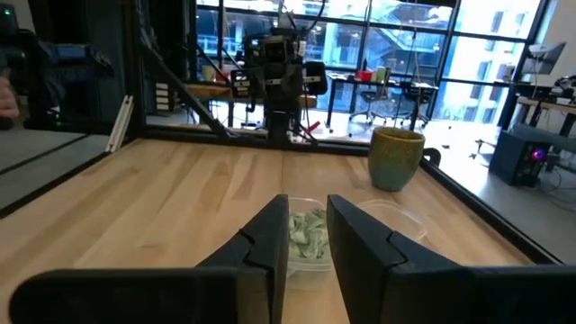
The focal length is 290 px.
> Pixel (371, 85) to pixel (533, 249), how far? Use metres. No need to be exact.
3.9
> Pixel (533, 249) and pixel (477, 30): which of them is farther from the lens?
pixel (477, 30)
> From where this photo was taken, how far away is pixel (43, 49)? Use metres. No need to be exact.
0.7
> Where along the depth axis is pixel (238, 18), counting from the camera? Use metres. No need to be exact.
3.9
> Estimate the distance between the camera and pixel (371, 85). Use metres. No need to be exact.
4.0
> What's the camera's distance to pixel (471, 106)? Use metres. No need to be exact.
4.4
> Would you say pixel (417, 264) sits under 0.1m away from the camera? (yes/no)
Yes.
